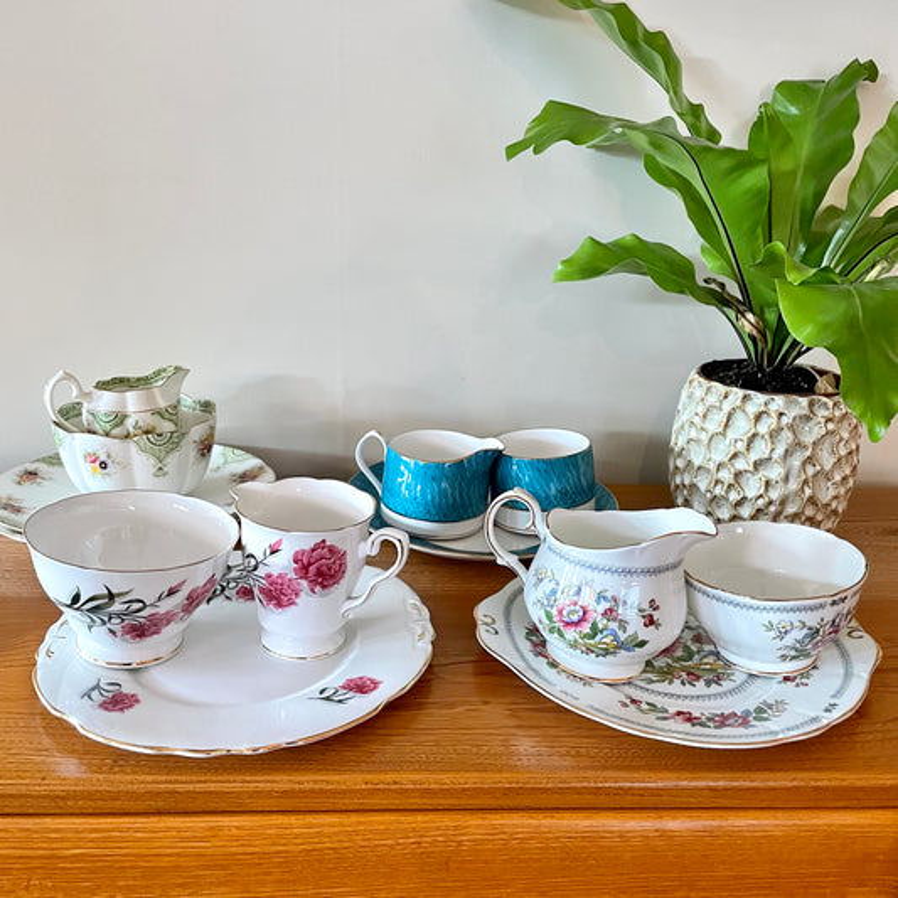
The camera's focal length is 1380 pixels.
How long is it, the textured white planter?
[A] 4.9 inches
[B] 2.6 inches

[A]

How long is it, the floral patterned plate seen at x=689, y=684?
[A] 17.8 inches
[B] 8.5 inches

[B]

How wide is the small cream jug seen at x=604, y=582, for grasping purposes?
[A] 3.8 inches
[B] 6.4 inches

[A]

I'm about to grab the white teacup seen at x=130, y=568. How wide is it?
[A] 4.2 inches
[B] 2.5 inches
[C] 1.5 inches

[A]

